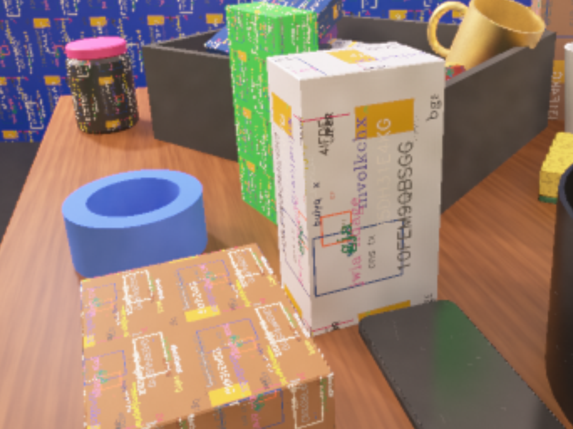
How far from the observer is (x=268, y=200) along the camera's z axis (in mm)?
561

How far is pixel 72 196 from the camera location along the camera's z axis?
52.6 cm

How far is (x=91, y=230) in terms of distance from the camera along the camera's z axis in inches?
18.74

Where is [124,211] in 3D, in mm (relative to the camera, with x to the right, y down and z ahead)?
(-144, -4, 564)

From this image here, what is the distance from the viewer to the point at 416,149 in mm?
384

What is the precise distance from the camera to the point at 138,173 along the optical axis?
564 millimetres

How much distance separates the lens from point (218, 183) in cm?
65.4

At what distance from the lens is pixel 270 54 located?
0.48 m

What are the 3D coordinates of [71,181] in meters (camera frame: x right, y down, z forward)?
(-0.232, -0.038, 0.681)

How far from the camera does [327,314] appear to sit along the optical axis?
41.5 centimetres

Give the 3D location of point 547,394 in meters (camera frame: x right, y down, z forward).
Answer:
(0.149, 0.101, 0.359)

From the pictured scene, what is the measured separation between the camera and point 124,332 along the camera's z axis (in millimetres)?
297
